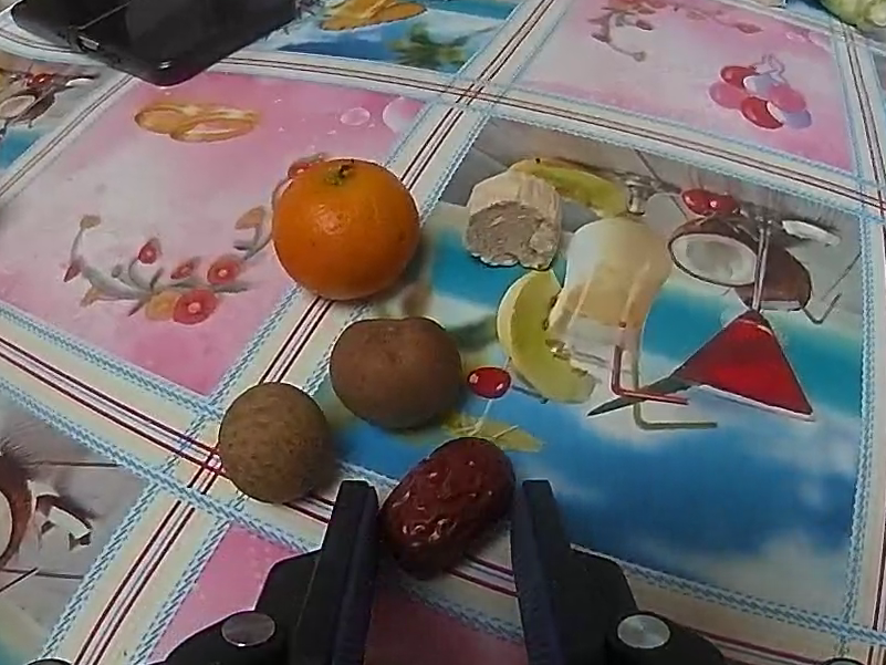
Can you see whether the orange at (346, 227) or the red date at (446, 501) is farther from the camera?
orange
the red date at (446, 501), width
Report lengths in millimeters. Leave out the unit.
19
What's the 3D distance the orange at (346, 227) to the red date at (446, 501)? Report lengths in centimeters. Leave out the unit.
6.6
